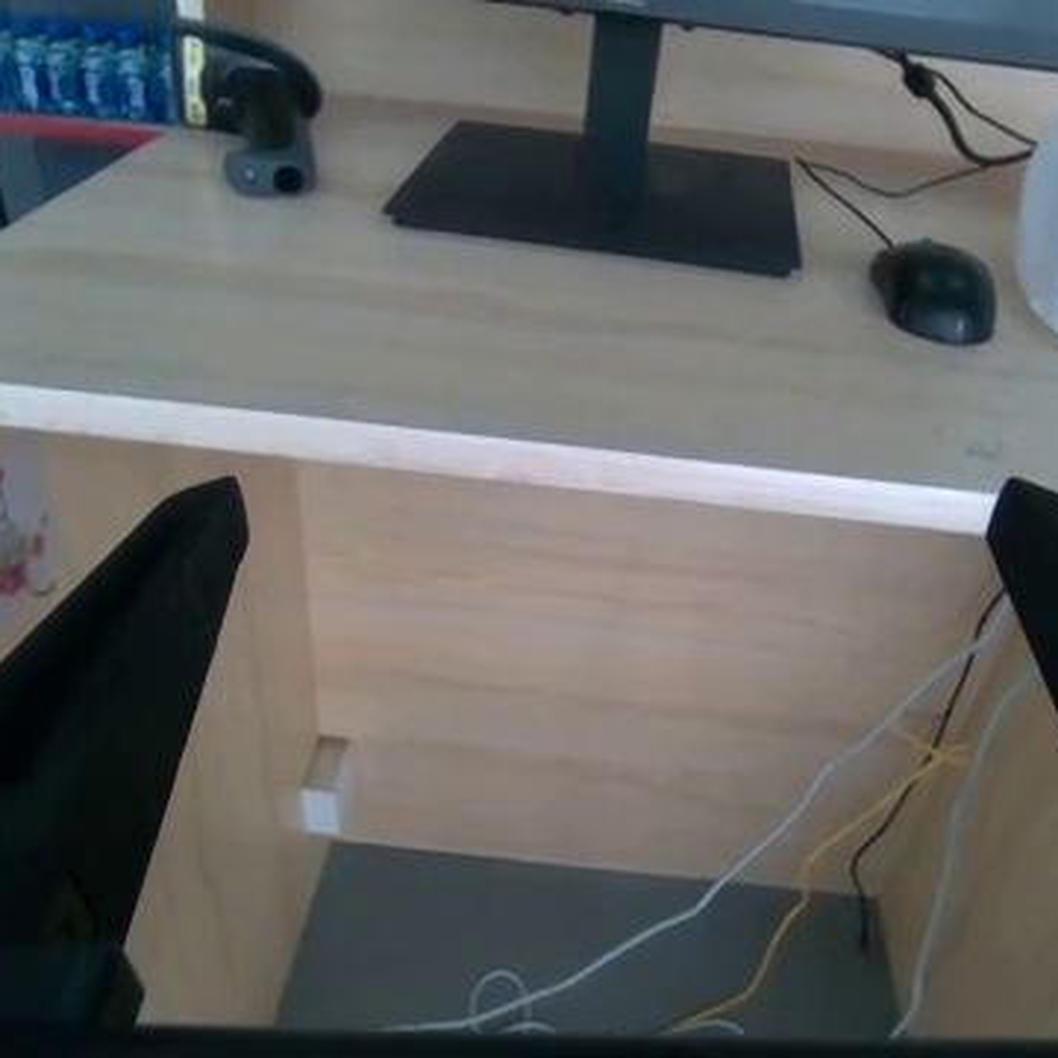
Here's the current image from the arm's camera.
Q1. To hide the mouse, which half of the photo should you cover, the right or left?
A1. Right.

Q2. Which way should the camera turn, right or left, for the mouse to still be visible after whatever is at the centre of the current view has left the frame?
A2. Right.

